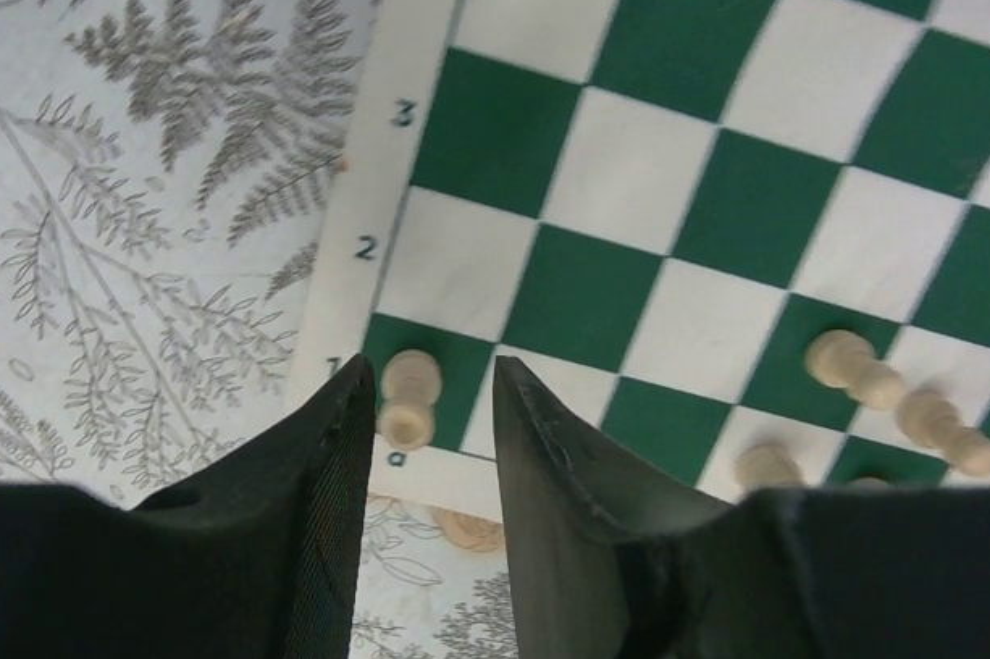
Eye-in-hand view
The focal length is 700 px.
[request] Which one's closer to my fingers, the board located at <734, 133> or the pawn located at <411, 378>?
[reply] The pawn.
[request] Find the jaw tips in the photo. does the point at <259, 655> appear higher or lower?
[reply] Lower.
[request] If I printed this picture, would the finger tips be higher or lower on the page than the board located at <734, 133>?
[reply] Lower.
